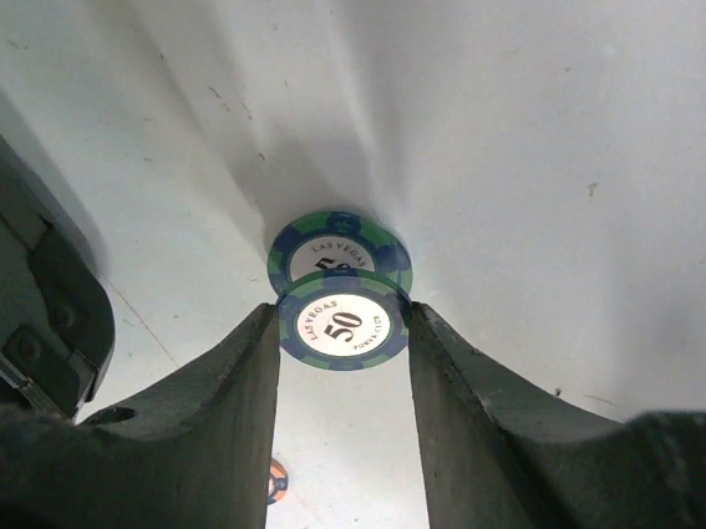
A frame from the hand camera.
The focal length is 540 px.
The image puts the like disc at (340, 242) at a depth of 15.6 cm.
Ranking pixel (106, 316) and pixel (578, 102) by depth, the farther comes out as pixel (106, 316).
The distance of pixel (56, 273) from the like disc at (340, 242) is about 8.0 cm.
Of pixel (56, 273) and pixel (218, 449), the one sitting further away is pixel (56, 273).
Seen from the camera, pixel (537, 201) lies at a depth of 15.5 cm.
